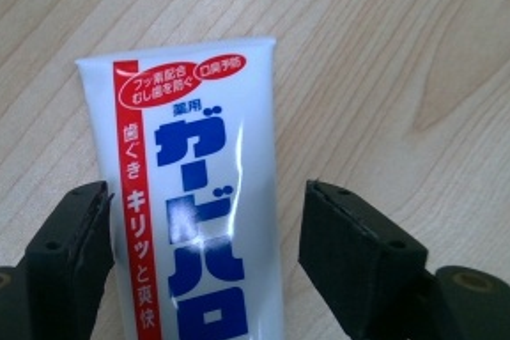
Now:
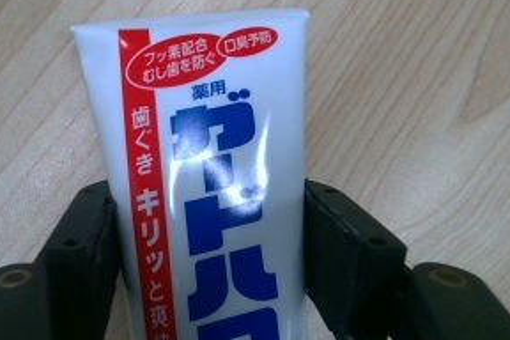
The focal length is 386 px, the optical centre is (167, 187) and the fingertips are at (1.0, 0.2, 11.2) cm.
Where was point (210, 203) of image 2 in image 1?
[187, 200]
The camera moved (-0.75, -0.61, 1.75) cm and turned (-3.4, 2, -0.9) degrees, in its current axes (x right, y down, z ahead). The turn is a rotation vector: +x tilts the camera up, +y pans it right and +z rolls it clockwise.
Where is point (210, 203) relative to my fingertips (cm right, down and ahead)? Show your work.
Same point in image 1: (187, 200)
Lens distortion: small
Corrected for the turn = (187, 200) rotated by (3.4, -2, 0.9) degrees = (173, 177)
Parallax in x = 173 - 210 = -37 px
Pixels from centre = 173 - 167 = 6 px
Depth = (focal length * move right - pixels from centre * move ahead) / parallax = (386 * (-0.75) - 6 * 1.75) / (-37) = (-289.5 - 10.5) / (-37) = -300 / (-37) = 8.1 cm
Right of the camera = (x - centre x) * depth / focal length = (210 - 167) * 8.1 / 386 = 0.9 cm
Down from the camera = (y - centre y) * depth / focal length = (203 - 187) * 8.1 / 386 = 0.3 cm
Offset = (right, down, depth) - fingertips = (0.9, 0.3, 8.1) - (1.0, 0.2, 11.2) = (-0.1, 0.1, -3.1) cm
If I closed now, would that point be between the fingertips? maybe
